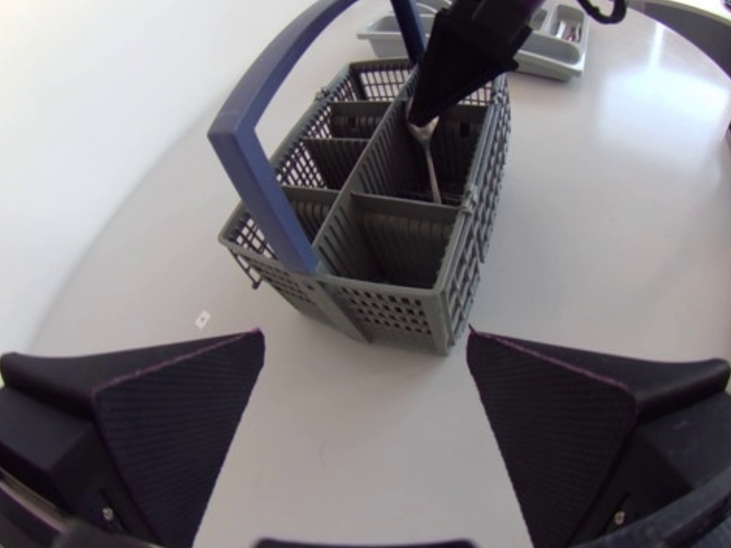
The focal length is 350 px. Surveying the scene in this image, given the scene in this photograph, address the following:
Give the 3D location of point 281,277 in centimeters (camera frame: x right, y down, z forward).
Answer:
(-5.3, 0.2, 21.9)

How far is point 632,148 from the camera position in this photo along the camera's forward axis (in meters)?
0.295

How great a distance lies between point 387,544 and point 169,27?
801 millimetres

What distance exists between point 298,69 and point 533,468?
69.7cm

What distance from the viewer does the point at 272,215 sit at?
0.501 ft

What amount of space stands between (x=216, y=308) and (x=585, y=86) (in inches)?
21.35

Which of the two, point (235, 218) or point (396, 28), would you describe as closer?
point (235, 218)

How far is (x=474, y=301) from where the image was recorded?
27.2 centimetres

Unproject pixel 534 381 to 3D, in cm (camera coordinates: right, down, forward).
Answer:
(4.0, 2.6, 7.5)

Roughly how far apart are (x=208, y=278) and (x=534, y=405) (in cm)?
36.6

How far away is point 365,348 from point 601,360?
22.7cm

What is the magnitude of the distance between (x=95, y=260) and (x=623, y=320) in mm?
714

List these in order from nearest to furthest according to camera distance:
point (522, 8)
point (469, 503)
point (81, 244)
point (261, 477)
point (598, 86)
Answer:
point (522, 8), point (469, 503), point (261, 477), point (598, 86), point (81, 244)

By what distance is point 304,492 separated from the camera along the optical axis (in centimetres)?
23.1

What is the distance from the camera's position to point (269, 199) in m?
0.146

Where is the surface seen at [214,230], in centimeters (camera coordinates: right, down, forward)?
(-18.6, -5.2, 40.6)

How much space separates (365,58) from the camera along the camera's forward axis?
535 mm

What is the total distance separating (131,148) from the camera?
515 millimetres

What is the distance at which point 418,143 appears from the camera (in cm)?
27.7

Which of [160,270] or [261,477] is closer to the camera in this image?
[261,477]

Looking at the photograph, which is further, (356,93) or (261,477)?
(356,93)

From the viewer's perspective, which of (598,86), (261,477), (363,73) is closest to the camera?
(261,477)

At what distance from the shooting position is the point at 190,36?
50.7cm
